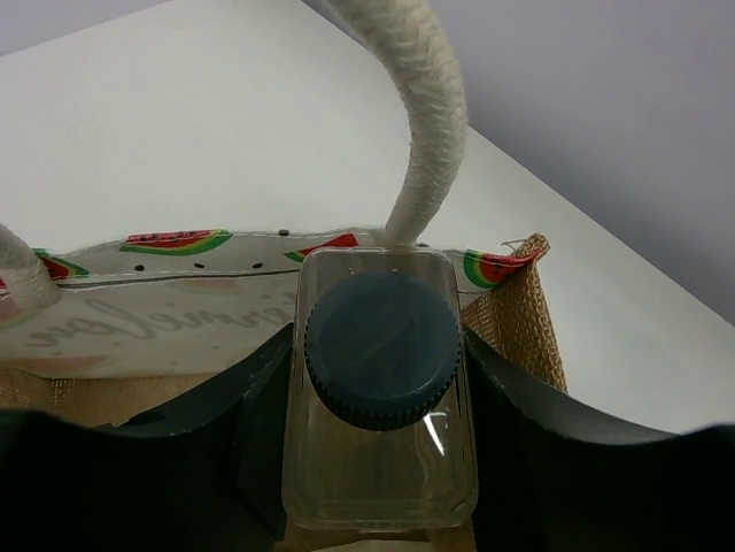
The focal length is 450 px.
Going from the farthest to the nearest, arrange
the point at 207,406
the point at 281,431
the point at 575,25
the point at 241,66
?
the point at 241,66
the point at 575,25
the point at 281,431
the point at 207,406

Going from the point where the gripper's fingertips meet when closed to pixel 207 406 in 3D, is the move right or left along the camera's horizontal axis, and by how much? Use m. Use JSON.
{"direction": "left", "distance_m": 0.031}

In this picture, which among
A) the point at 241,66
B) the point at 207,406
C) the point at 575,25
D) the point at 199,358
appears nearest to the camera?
the point at 207,406

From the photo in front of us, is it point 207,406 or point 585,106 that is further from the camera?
point 585,106

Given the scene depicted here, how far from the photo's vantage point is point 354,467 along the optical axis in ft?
0.326

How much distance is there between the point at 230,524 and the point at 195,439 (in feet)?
0.081

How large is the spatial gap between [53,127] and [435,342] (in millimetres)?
381

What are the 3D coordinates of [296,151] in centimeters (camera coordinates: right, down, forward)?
(-6.2, -10.2, 36.3)

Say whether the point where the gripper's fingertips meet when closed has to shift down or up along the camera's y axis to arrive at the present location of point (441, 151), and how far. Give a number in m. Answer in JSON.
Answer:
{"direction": "up", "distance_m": 0.043}

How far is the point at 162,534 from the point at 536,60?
1.289 ft

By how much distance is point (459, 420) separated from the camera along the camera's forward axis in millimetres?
103

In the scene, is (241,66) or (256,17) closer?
(241,66)

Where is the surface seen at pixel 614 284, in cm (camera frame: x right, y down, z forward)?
(18.5, 0.6, 34.1)

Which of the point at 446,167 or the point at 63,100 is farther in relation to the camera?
the point at 63,100

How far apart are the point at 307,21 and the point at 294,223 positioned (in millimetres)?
248

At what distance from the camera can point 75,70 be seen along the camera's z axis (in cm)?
37.5

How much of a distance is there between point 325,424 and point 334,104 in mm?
349

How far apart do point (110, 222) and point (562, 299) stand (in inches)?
12.81

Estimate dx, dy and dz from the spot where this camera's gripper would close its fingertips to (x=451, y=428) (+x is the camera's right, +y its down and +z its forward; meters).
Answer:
(0.017, 0.015, -0.047)

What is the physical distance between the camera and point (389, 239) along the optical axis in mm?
128

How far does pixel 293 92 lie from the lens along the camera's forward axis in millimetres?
396

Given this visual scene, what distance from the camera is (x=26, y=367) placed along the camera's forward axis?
208 millimetres

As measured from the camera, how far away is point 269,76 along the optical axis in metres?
0.402

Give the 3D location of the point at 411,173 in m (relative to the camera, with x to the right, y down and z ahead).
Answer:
(0.008, -0.022, 0.095)

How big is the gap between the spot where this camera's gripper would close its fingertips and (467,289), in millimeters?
36

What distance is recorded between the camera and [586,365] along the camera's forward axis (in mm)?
303

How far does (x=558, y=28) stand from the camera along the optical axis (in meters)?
0.328
